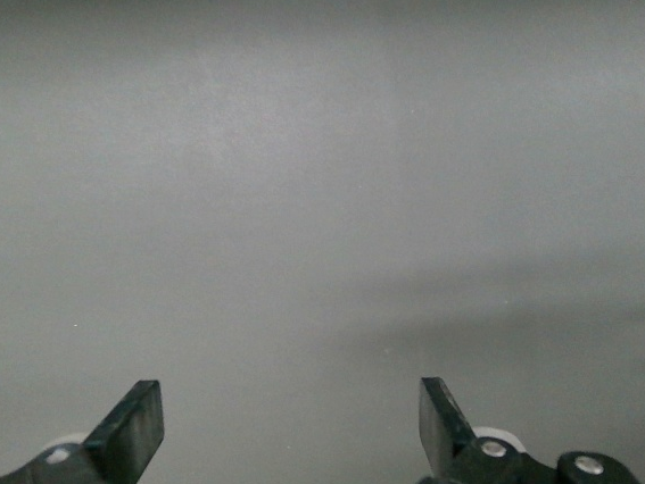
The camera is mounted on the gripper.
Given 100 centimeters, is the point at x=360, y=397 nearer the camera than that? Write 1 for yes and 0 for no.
1
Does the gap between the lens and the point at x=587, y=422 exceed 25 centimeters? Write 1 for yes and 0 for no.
1
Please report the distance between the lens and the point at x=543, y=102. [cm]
50.9 centimeters
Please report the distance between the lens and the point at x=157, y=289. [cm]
55.7 centimeters
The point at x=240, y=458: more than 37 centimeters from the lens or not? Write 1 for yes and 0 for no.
1
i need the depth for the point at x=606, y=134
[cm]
51.2 centimeters
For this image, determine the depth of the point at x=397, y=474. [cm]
58.0 centimeters
